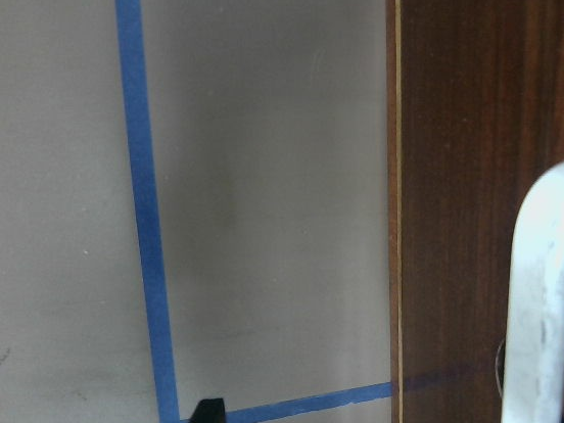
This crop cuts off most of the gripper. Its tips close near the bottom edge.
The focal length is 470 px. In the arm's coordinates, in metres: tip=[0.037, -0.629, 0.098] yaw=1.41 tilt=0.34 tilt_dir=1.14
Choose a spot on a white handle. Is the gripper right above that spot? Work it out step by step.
White handle: pixel (559, 204)
Going straight down, the gripper lands at: (292, 307)
Error right in the picture ≈ 0.034 m
Error up in the picture ≈ 0.071 m
Picture right, in the arm's axes = (cos(yaw), sin(yaw)) = (cos(1.41), sin(1.41)) = (0.160, 0.987)
Picture up, in the arm's axes = (-sin(yaw), cos(yaw)) = (-0.987, 0.160)
Move = error right · picture right + error up · picture up = 0.034 · (0.160, 0.987) + 0.071 · (-0.987, 0.160) = (-0.065, 0.045) m
Target = tip + move = (0.037, -0.629) + (-0.065, 0.045) = (-0.028, -0.584) m
Length of the move = √((-0.065)² + 0.045²) = 0.079 m
Lined up (within 0.02 m)? 0.079 ≥ 0.02, so no
